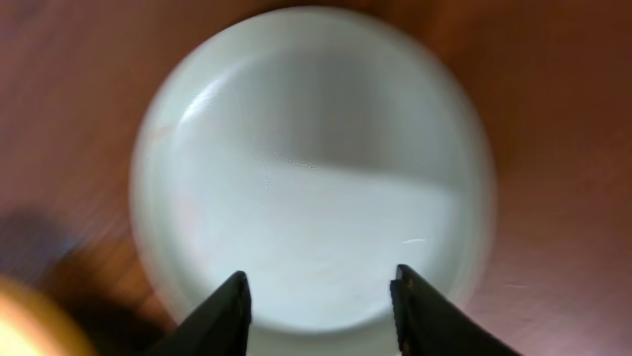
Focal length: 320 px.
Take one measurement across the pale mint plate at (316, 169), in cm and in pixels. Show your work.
True span ≈ 21.6 cm
Edges: (131, 181), (494, 181)
Span in the image = 494 − 131 = 363 px
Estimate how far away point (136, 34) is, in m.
0.208
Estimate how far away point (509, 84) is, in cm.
14.4
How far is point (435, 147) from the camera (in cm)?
15.5
